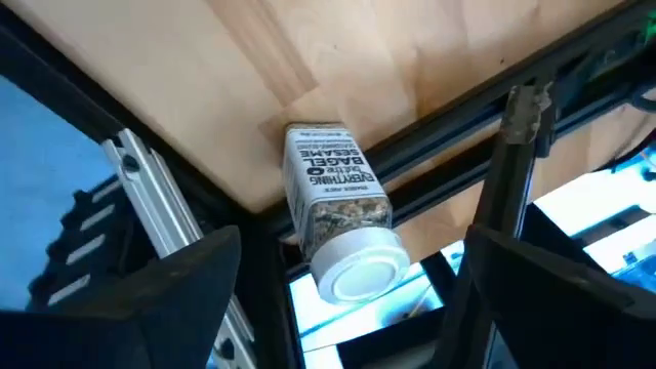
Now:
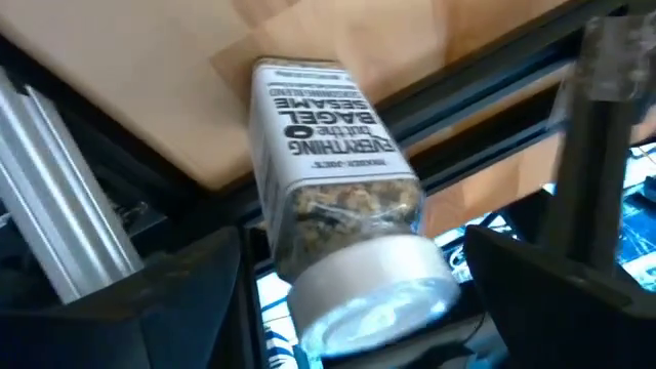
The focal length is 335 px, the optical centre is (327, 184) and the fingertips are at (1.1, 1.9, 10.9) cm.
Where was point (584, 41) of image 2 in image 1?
[508, 102]
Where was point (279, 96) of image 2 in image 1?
[303, 149]
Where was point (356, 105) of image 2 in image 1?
[351, 152]
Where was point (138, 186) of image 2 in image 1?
[206, 209]
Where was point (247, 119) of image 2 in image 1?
[281, 164]
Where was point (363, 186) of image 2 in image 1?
[353, 201]
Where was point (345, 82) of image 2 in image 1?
[345, 137]
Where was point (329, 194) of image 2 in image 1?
[333, 206]
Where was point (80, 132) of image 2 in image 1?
[175, 175]
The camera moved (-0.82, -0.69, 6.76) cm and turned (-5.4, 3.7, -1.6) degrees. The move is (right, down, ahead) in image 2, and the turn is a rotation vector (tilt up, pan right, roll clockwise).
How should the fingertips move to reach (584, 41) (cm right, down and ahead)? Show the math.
In image 1: (508, 102)
Lens distortion: small
Without the rotation = (508, 102) rotated by (5.4, -3.7, 1.6) degrees = (488, 76)
Shift in x = 488 - 584 = -96 px
Pixels from centre = 488 - 327 = 161 px
Depth = (focal length * move right - pixels from centre * move ahead) / shift = (335 * (-0.82) - 161 * 6.76) / (-96) = (-274.7 - 1088.36) / (-96) = -1363.06 / (-96) = 14.2 cm
Right of the camera: about 11.1 cm
Down from the camera: about -6.2 cm
Offset = (right, down, depth) - fingertips = (11.1, -6.2, 14.2) - (1.1, 1.9, 10.9) = (10.0, -8.1, 3.3) cm
If I closed now, would that point be between the fingertips? no
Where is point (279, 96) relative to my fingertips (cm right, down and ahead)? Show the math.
In image 1: (303, 149)
Lens distortion: small
Without the rotation = (303, 149) rotated by (5.4, -3.7, 1.6) degrees = (282, 115)
Shift in y = 115 - 96 = 19 px
Pixels from centre = 115 - 184 = -69 px
Depth = (focal length * move down - pixels from centre * move ahead) / shift = (335 * (-0.69) - (-69) * 6.76) / 19 = (-231.15 - (-466.44)) / 19 = 235.29 / 19 = 12.4 cm
Right of the camera = (x - centre x) * depth / focal length = (279 - 327) * 12.4 / 335 = -1.8 cm
Down from the camera = (y - centre y) * depth / focal length = (96 - 184) * 12.4 / 335 = -3.3 cm
Offset = (right, down, depth) - fingertips = (-1.8, -3.3, 12.4) - (1.1, 1.9, 10.9) = (-2.9, -5.2, 1.5) cm
If I closed now, would that point be between the fingertips? no
